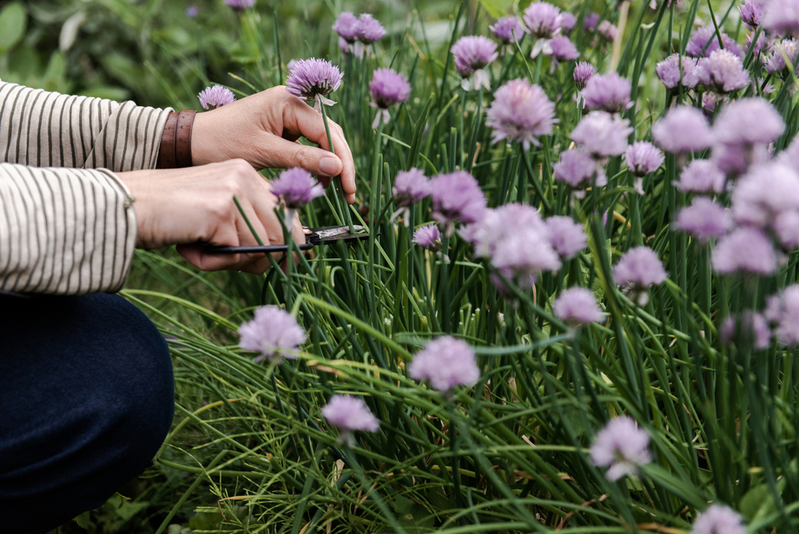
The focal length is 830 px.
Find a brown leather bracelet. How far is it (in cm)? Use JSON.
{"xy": [176, 140], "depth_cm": 85.1}
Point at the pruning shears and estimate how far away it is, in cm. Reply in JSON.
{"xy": [308, 243], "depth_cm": 71.2}
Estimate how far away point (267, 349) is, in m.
0.540
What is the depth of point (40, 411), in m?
0.705
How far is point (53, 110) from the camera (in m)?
0.849
